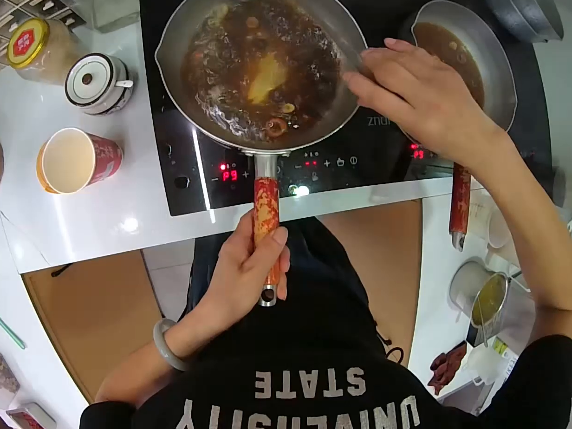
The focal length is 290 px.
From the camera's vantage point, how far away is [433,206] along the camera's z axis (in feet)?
1.76

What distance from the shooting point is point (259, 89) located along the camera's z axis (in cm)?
34.2

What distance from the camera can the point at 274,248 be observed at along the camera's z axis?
27.2 cm

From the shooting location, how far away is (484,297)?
21.35 inches

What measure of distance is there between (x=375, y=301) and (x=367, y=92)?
2.378 feet

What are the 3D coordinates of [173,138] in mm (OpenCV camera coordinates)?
(-144, -103, 342)

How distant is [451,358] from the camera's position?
0.65m

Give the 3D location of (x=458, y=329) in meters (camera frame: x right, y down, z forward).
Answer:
(0.493, 0.298, 0.637)

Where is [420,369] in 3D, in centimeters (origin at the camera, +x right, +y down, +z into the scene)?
(38.3, 40.2, 62.8)

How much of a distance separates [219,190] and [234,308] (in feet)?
0.54

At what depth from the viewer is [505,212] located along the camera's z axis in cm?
21.9

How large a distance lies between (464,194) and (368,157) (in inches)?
5.76

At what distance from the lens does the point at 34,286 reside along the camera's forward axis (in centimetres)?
43.8

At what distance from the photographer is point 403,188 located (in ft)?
1.66

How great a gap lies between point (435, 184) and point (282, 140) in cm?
34.9

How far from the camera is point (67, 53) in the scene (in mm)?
279

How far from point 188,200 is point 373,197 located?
32.6 cm
